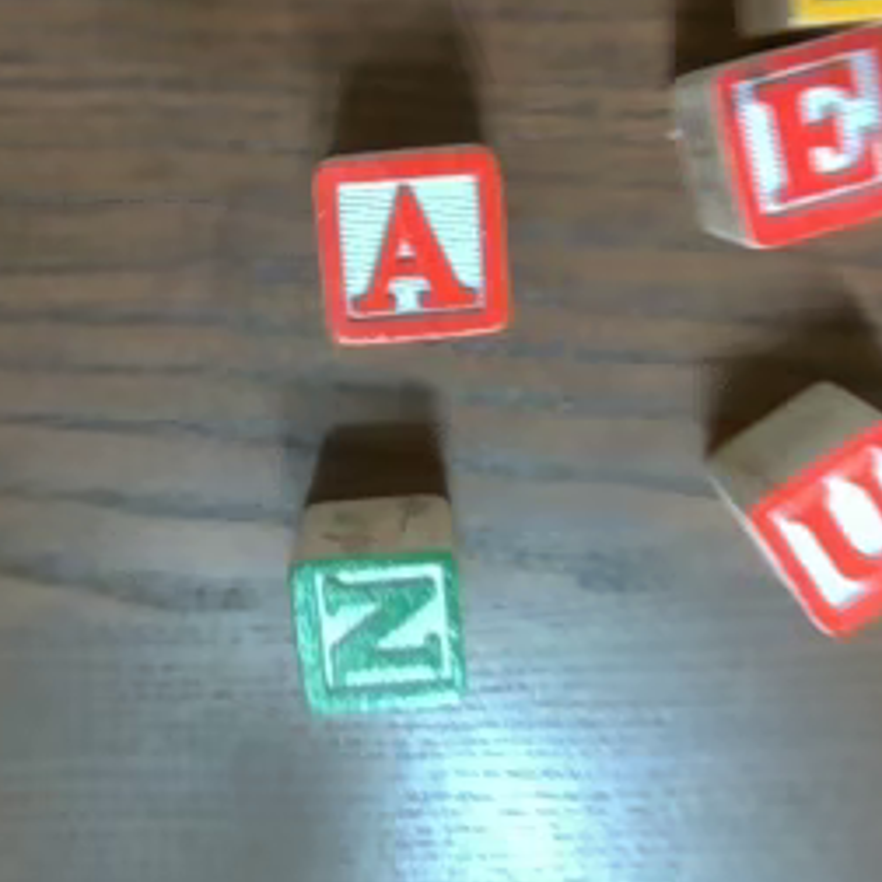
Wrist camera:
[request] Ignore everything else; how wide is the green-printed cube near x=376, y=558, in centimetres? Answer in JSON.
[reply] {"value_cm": 2.8}
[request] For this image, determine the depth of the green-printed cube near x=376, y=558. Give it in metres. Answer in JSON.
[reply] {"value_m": 0.196}
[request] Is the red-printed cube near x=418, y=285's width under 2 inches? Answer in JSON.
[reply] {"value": true}
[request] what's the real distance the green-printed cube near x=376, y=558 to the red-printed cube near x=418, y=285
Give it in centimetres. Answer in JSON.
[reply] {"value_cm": 4.8}
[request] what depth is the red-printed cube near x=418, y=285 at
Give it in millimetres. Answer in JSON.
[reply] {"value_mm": 186}
